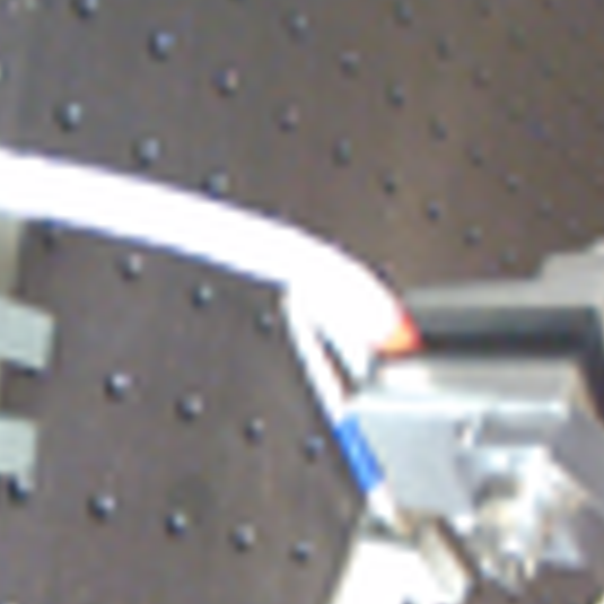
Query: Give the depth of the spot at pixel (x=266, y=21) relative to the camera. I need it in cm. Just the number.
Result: 28.5
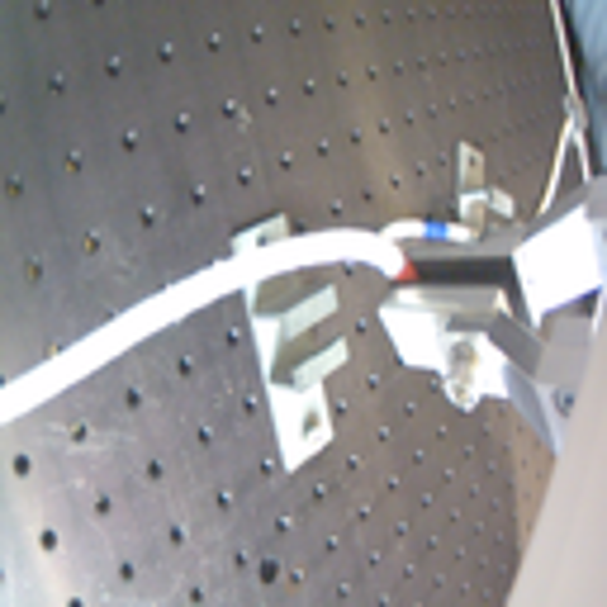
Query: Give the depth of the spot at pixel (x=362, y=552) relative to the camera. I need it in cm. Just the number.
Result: 26.4
